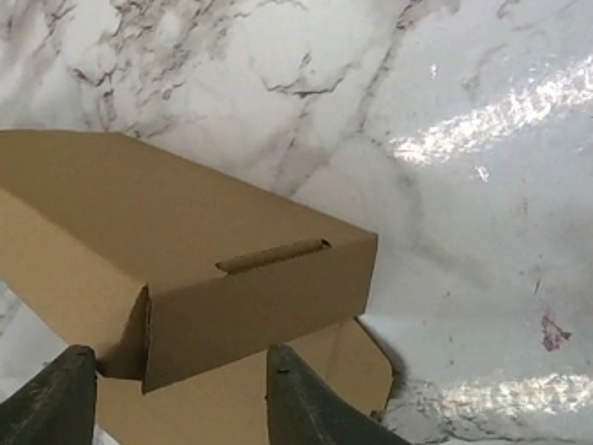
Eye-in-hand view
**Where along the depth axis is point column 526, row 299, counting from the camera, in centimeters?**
17.9 cm

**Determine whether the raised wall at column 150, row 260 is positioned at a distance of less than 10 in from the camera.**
Yes

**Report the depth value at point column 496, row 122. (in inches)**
7.0 in

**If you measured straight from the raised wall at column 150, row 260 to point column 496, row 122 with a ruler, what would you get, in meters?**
0.090 m

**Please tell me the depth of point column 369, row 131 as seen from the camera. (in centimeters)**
20.2 cm

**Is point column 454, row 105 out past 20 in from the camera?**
No

